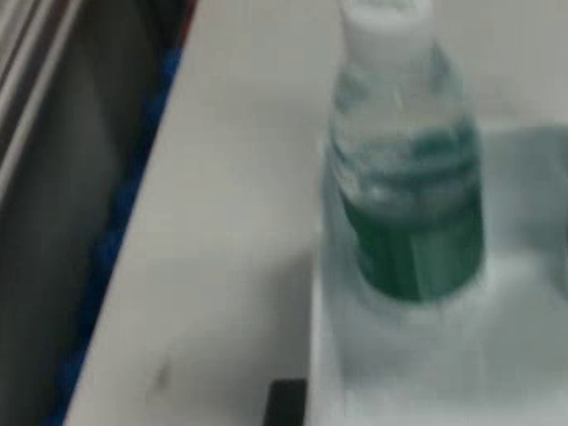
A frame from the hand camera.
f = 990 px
Query: How far does the camera sit from point (412, 359)? Round it.
Result: 0.47 m
Query: Distance from camera to point (410, 7): does it exceed 0.26 m? Answer yes or no.
Result: Yes
Query: Which is nearer to us in this shot, point (218, 132) or point (0, 45)?
Result: Point (218, 132)
